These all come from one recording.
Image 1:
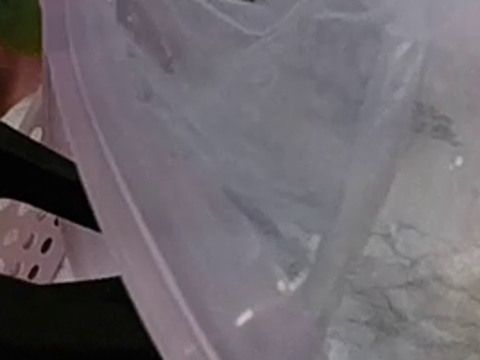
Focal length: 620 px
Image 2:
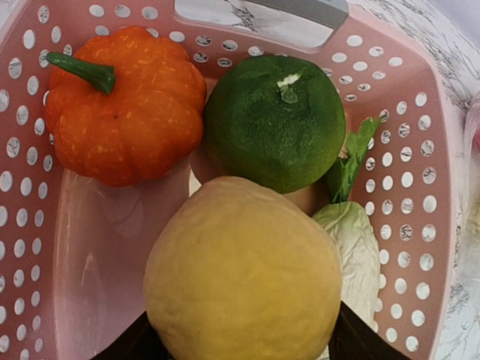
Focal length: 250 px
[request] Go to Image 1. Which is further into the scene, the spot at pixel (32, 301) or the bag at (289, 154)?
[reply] Of the spot at pixel (32, 301) and the bag at (289, 154), the more remote from the camera is the bag at (289, 154).
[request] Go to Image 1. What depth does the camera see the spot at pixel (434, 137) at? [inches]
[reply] The depth of the spot at pixel (434, 137) is 10.4 in.
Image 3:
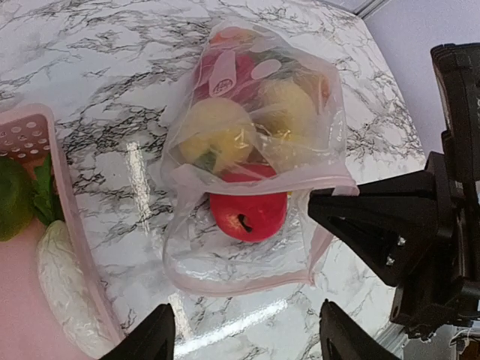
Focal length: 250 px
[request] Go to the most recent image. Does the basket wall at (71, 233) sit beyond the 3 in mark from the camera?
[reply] yes
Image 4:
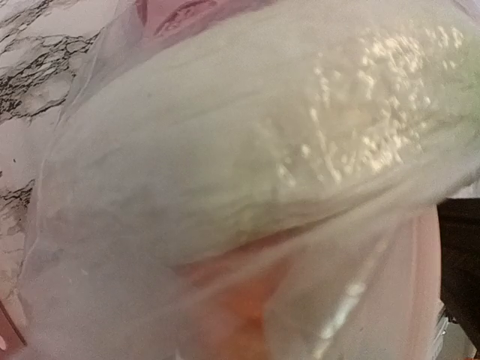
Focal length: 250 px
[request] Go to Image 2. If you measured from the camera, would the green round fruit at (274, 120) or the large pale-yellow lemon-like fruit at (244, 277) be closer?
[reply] Between the green round fruit at (274, 120) and the large pale-yellow lemon-like fruit at (244, 277), the one closer to the camera is the large pale-yellow lemon-like fruit.
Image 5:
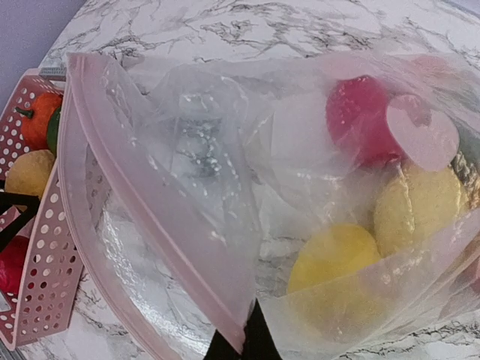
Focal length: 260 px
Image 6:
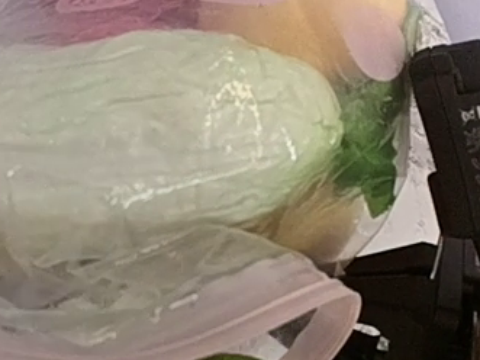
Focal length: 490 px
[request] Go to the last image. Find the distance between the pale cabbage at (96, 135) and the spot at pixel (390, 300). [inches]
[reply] The pale cabbage at (96, 135) and the spot at pixel (390, 300) sit about 4.5 in from each other.
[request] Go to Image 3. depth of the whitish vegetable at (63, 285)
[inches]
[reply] By my estimate, the whitish vegetable at (63, 285) is 6.0 in from the camera.
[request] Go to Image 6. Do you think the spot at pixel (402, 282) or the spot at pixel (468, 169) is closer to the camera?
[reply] Looking at the spot at pixel (402, 282) and the spot at pixel (468, 169), what sits nearer the lens is the spot at pixel (468, 169).
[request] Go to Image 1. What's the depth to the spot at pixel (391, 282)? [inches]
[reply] The camera sees the spot at pixel (391, 282) at a depth of 10.1 in.
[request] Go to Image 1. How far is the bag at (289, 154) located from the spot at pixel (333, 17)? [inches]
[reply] From the bag at (289, 154) to the spot at pixel (333, 17) it is 2.9 in.
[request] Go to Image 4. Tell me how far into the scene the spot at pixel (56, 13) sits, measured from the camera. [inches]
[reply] The spot at pixel (56, 13) sits 4.4 in from the camera.
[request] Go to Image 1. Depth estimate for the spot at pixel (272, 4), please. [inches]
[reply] The depth of the spot at pixel (272, 4) is 12.0 in.
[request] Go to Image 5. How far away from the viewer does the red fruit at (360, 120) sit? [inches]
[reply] The camera's distance to the red fruit at (360, 120) comes out to 7.0 in.
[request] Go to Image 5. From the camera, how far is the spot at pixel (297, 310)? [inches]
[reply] By my estimate, the spot at pixel (297, 310) is 6.4 in from the camera.
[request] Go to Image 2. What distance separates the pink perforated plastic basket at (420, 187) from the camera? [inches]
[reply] The pink perforated plastic basket at (420, 187) is at a depth of 4.4 in.
